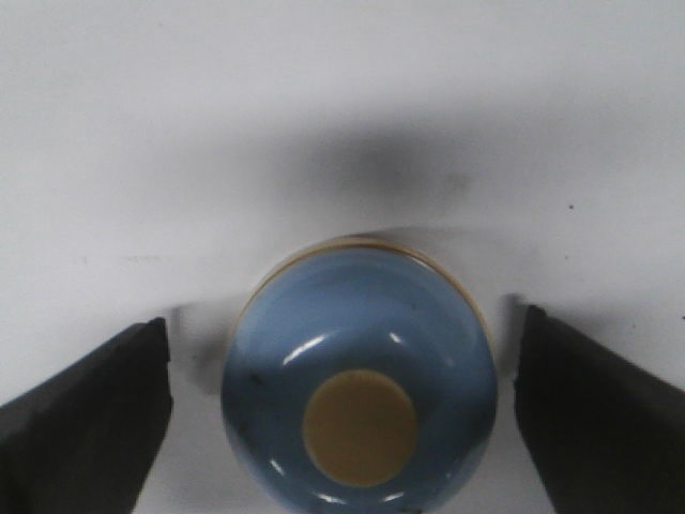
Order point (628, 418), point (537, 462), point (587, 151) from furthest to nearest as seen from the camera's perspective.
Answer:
point (587, 151)
point (537, 462)
point (628, 418)

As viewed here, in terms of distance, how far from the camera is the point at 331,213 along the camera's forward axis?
0.136 meters

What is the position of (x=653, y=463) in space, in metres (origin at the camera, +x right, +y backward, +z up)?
(0.041, -0.069, -0.030)

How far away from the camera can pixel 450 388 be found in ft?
0.325

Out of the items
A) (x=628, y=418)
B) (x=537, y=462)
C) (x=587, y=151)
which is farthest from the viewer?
(x=587, y=151)

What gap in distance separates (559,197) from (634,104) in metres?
0.030

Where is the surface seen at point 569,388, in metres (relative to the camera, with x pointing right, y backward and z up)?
(0.038, -0.090, -0.026)

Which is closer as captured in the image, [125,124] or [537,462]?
[537,462]

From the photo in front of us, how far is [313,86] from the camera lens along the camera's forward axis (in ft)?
0.446

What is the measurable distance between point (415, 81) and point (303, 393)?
0.271 feet

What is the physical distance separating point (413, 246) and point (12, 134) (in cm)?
10.8

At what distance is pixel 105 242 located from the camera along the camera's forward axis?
0.136m

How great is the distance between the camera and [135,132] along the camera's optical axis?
0.136m

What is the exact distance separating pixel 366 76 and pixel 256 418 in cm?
8.6

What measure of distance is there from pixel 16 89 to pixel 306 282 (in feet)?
0.314

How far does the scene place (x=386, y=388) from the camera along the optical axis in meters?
0.092

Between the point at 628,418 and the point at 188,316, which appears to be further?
the point at 188,316

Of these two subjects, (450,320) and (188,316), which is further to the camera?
(188,316)

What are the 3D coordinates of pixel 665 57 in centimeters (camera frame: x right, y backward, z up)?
(8.2, -13.4, 4.5)

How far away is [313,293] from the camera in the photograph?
0.339 feet

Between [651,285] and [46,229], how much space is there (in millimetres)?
155

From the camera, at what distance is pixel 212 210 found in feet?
0.447

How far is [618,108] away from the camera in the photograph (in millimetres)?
135
